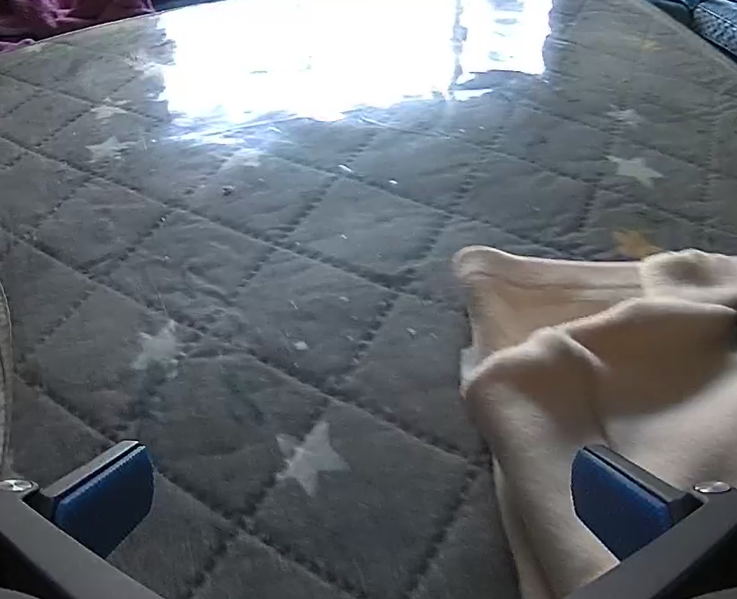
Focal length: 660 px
What's the depth of point (x=528, y=497) in this frame in inches? 6.4 inches
What's the depth of point (x=585, y=100) in this frame in inches? 13.7 inches
What's the depth of point (x=272, y=59) in this frame in inches? 14.8 inches
